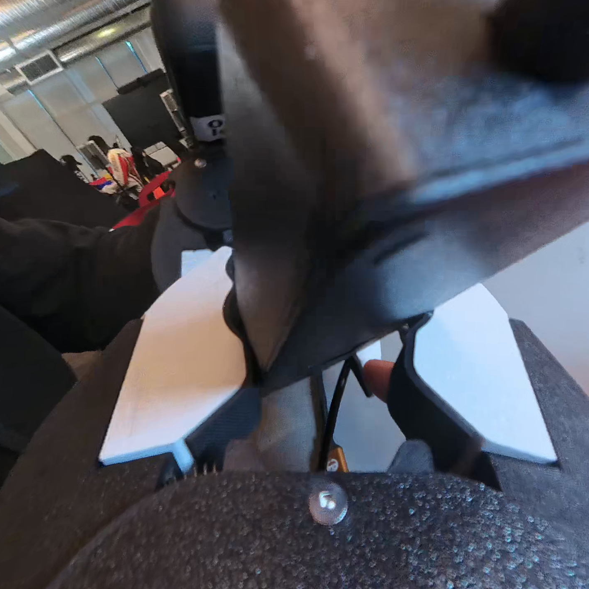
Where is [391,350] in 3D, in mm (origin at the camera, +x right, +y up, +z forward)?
(74, -41, 248)

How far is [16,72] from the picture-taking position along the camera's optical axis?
4925 mm

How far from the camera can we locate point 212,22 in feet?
0.34

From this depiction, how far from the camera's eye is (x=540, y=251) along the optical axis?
24.7cm

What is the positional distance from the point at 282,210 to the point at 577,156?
35mm

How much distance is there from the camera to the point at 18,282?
362mm

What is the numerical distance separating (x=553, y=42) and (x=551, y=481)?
0.06 meters

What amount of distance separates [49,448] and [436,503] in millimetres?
67

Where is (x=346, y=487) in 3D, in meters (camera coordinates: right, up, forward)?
(0.008, -0.029, 0.053)

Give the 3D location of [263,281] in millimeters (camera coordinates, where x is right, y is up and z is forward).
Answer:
(-5, 3, 61)

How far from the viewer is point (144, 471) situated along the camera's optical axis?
63mm

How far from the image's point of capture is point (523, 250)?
56 millimetres

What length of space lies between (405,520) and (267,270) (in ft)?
0.14

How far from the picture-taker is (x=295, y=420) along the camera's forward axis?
239 millimetres

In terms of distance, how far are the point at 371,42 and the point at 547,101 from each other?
0.02 meters

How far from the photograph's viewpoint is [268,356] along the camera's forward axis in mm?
76

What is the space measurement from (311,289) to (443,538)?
0.04 m

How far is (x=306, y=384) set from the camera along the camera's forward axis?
259 millimetres
